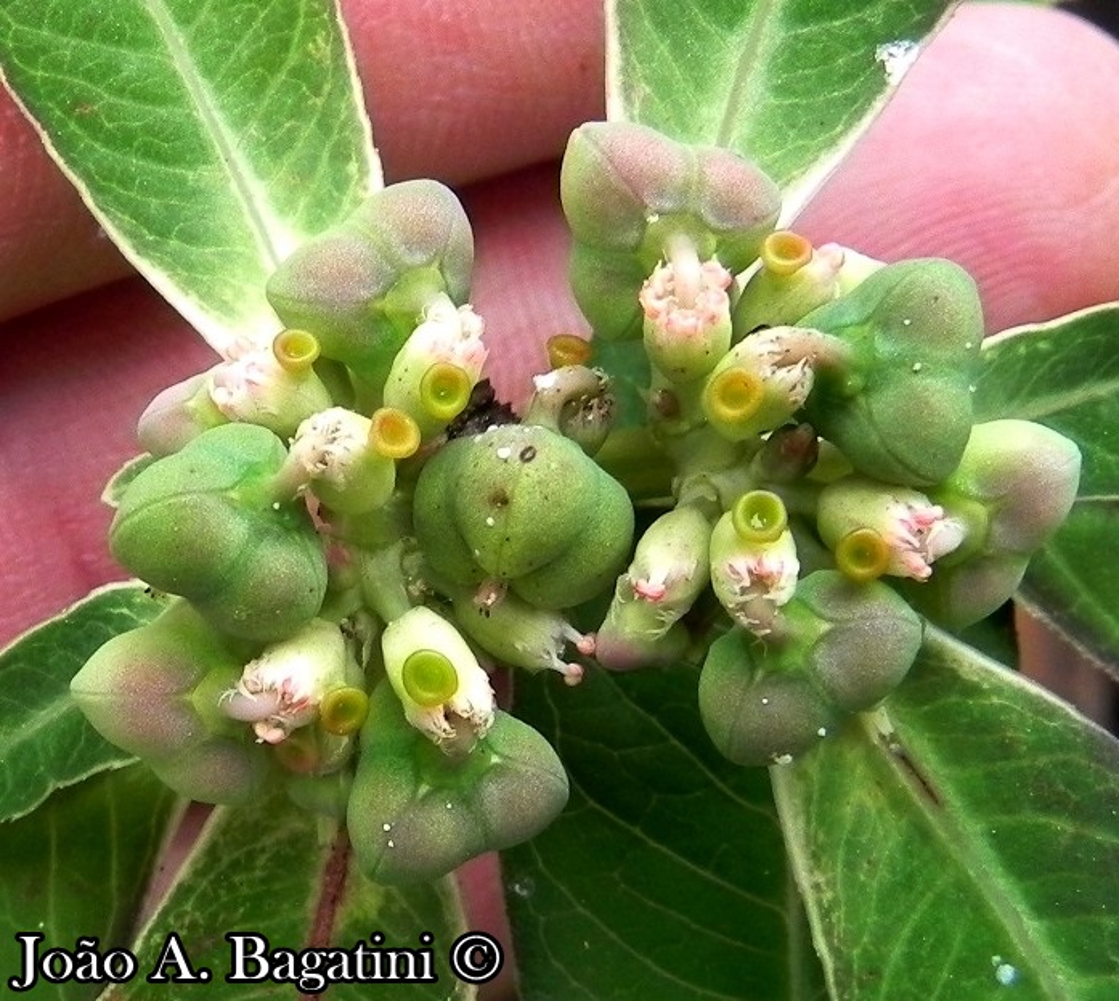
1. If you measured the flower cluster at pixel x=530, y=518 with a tape, what would you get along its longest side in meters?
0.028
